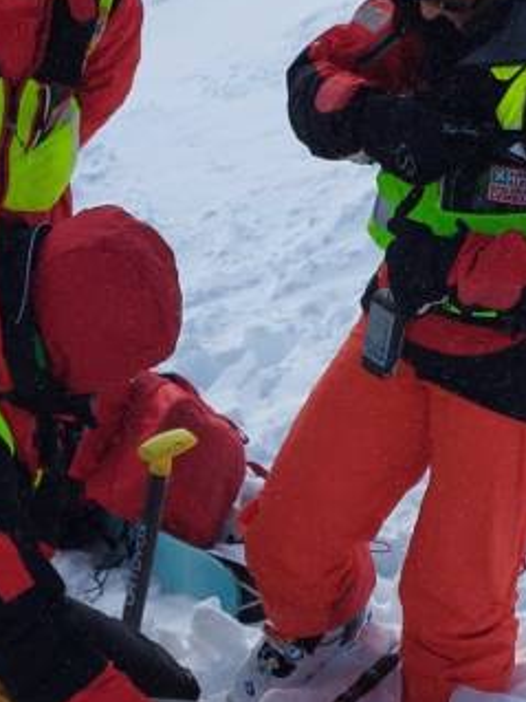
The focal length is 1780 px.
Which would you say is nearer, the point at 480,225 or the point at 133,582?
the point at 480,225

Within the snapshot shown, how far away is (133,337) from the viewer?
2.53 m

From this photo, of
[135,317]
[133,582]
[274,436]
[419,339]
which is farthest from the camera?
[274,436]

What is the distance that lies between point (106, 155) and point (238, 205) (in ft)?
2.84

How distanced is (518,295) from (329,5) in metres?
4.80

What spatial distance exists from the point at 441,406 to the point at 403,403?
0.32 feet

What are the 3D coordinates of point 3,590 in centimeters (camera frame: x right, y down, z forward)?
(-39, 36, 263)

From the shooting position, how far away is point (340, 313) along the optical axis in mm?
5200

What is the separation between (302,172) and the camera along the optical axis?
636 cm

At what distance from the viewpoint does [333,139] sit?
3.01 metres

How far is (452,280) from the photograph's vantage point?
2942 millimetres

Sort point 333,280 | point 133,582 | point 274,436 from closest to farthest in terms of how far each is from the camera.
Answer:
point 133,582 < point 274,436 < point 333,280

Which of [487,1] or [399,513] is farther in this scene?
[399,513]

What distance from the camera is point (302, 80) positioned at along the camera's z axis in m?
3.13

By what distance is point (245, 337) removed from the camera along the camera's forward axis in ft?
16.9

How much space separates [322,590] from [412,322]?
610mm

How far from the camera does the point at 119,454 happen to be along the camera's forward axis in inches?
158

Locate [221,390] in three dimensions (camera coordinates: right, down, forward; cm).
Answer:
(-12, 11, 496)

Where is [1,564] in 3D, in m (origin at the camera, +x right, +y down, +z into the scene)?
(-0.39, 0.32, 2.63)

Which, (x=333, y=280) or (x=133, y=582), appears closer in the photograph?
(x=133, y=582)

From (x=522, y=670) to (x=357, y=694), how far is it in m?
0.32

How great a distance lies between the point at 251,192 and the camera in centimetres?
629

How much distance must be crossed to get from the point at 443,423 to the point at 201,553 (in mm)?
982
